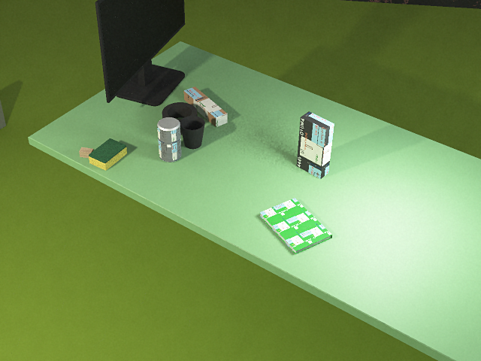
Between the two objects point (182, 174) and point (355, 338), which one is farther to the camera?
point (355, 338)

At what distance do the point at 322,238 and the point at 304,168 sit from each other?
0.299m

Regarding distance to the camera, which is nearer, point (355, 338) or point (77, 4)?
point (355, 338)

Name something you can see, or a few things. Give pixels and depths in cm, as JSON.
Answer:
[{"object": "cup", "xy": [192, 131], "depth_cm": 223.5}, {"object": "sponge", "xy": [107, 154], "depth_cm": 221.2}]

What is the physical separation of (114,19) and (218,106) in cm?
42.7

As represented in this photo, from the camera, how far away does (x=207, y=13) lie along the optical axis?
174.45 inches

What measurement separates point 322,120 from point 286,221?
305mm

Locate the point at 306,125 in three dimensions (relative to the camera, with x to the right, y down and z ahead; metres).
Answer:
(0.184, -0.153, 2.124)

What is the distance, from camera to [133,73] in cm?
240.3

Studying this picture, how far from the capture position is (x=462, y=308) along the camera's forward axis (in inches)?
71.93

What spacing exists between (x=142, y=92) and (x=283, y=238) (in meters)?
0.806

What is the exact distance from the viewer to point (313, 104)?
8.146 ft

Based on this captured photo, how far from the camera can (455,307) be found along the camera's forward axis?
1830mm

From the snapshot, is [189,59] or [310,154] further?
[189,59]

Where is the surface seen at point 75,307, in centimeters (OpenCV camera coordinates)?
(-59.1, 45.7, 271.7)

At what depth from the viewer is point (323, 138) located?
2.101m

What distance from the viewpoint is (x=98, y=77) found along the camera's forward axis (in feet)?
12.764

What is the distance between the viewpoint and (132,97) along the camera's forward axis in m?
2.483
